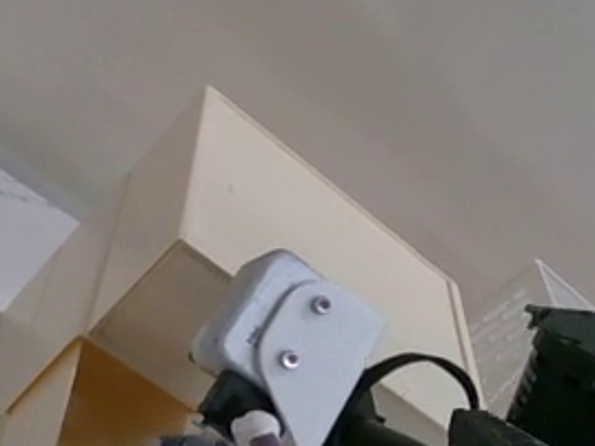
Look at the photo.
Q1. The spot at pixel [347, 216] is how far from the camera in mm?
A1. ~561mm.

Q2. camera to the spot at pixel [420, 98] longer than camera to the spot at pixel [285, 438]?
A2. Yes.

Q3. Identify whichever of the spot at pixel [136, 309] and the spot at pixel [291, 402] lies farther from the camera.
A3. The spot at pixel [136, 309].

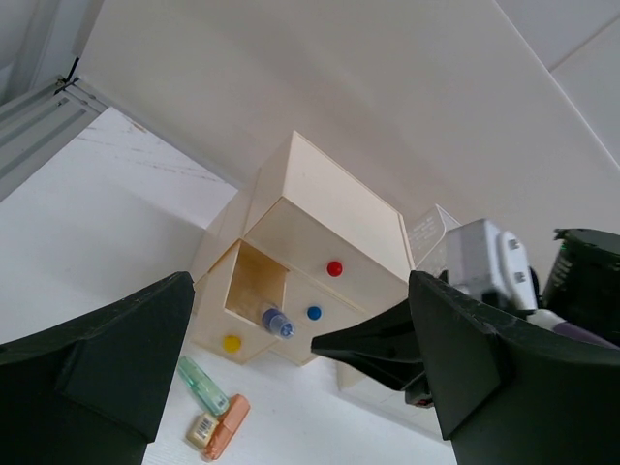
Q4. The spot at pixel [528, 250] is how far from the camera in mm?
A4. ~902mm.

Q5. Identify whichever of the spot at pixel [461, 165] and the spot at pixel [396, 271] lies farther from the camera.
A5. The spot at pixel [461, 165].

